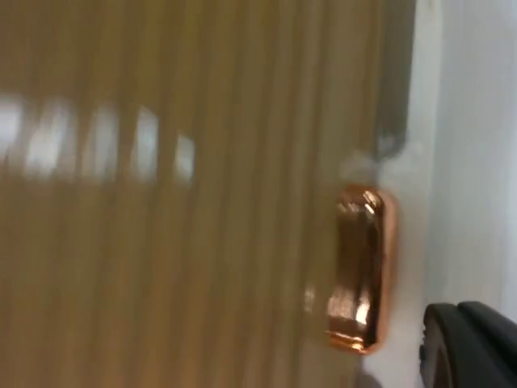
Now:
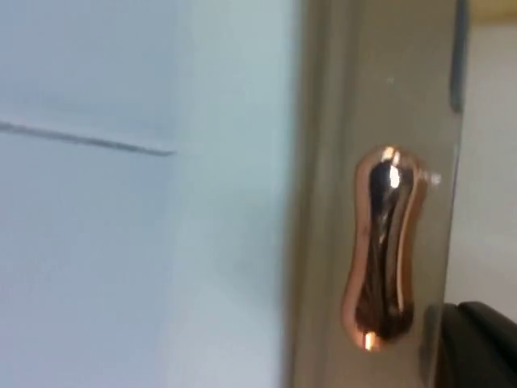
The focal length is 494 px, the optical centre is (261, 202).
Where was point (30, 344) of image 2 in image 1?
out of view
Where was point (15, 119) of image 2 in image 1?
out of view
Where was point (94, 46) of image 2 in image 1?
out of view
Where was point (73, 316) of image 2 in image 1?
out of view
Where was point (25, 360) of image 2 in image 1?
out of view
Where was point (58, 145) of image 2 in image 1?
out of view
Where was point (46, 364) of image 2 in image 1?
out of view
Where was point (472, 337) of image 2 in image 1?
on the gripper
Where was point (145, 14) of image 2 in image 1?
out of view
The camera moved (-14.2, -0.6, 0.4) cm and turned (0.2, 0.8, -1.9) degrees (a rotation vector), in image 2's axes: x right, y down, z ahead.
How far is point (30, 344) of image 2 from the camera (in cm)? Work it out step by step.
Same point in image 1: out of view, so can't triangulate
Depth by eye ≈ 37.1 cm
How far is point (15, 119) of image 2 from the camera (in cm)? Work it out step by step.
Same point in image 1: out of view, so can't triangulate
Depth by eye ≈ 32.2 cm
